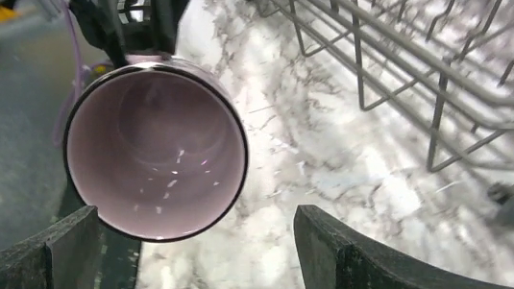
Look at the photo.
Question: Going by the picture, should the mauve mug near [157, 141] be shifted left or right to make it less off-centre?
Answer: right

Question: Rotating the image by a full turn, which half holds the mauve mug, right or left?
Answer: left

